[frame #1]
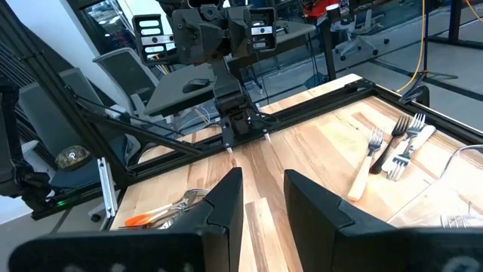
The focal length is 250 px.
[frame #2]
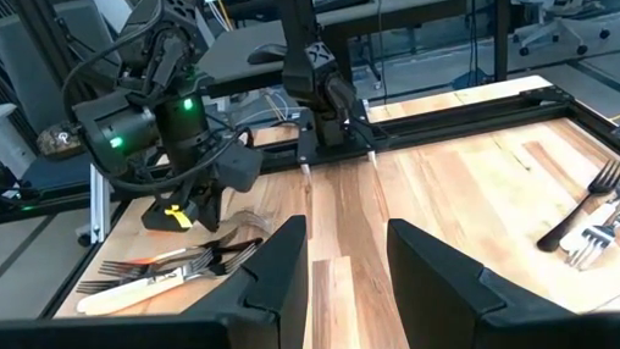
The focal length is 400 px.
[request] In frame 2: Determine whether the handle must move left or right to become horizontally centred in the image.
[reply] right
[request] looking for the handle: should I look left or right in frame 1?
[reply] right
